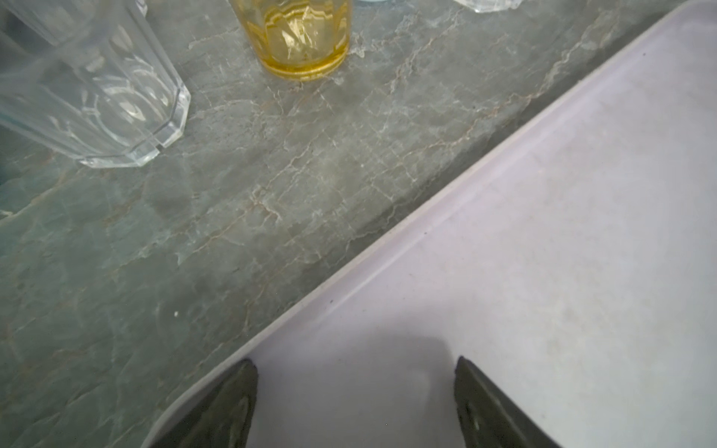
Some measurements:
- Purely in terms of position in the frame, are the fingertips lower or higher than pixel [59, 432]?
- Higher.
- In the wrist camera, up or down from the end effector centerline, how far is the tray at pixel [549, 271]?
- 0.9 in up.
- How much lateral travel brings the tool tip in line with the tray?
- 3.3 in to the right.
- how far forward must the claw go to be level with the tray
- 1.1 in.
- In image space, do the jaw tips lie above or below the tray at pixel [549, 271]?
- Below.
